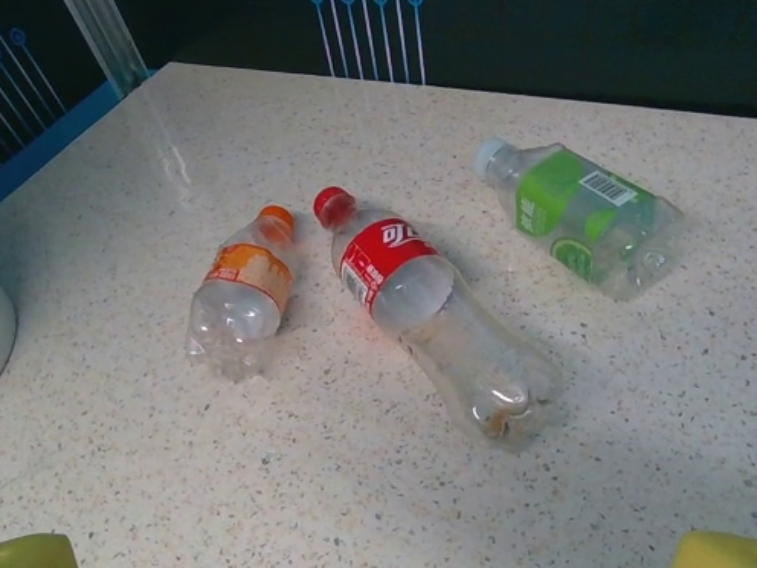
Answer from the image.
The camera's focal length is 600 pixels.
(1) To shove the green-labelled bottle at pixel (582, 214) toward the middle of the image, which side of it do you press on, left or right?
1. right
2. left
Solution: 1.
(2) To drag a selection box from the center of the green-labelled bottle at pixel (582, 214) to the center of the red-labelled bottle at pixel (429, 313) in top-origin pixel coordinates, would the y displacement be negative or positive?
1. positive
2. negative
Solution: 1.
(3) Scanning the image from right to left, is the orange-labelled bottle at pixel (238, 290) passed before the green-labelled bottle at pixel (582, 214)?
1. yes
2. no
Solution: 2.
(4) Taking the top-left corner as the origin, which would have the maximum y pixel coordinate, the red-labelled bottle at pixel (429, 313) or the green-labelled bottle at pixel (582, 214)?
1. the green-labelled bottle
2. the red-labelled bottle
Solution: 2.
